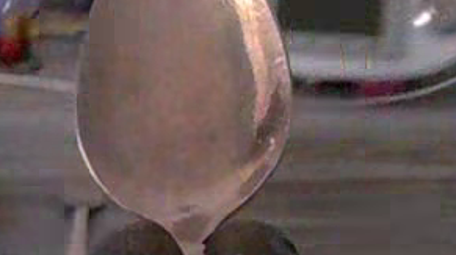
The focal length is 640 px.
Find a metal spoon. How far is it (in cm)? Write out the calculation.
Position in the image: (180, 94)
Edges: (88, 36), (279, 157)
Size in pixels = sqrt((279 - 88)**2 + (157 - 36)**2) = 226 px
Actual size ~ 4.5 cm
Depth = focal length * actual size / size in pixels = 640 * 4.5 / 226 = 12.7 cm
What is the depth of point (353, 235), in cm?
36.7
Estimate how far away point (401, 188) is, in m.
0.422
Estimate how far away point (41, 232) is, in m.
0.369
